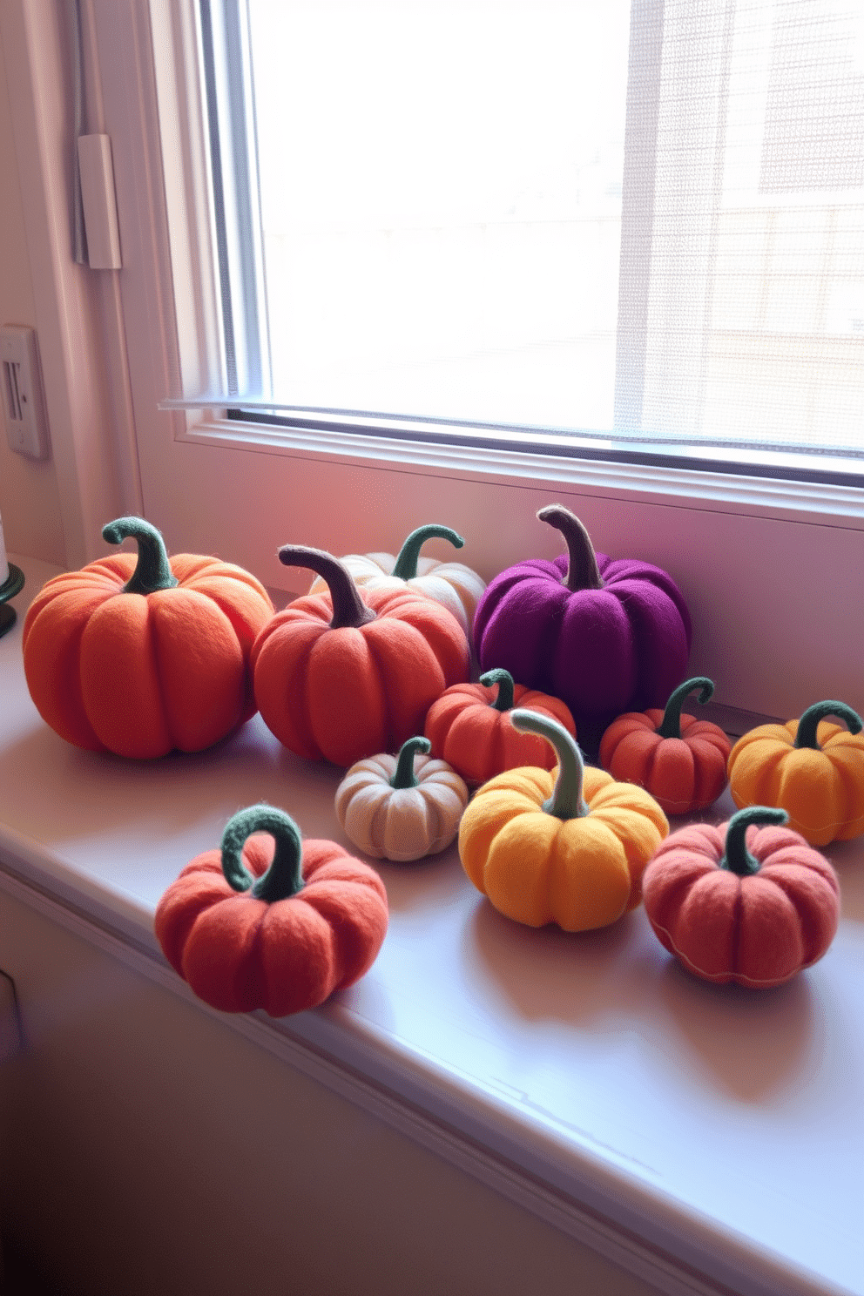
From the image, the width of the felt pumpkin located at <145, 647> is estimated at 14.4 cm.
A gripper closing on the yellow felt pumpkin located at <560, 837> needs an opening of about 9.4 cm.
Given the purple felt pumpkin located at <585, 629> and the yellow felt pumpkin located at <560, 837>, the farther one from the lens is the purple felt pumpkin.
The physical length of the green pumpkin stem located at <566, 764> comes to roughly 6.3 cm.
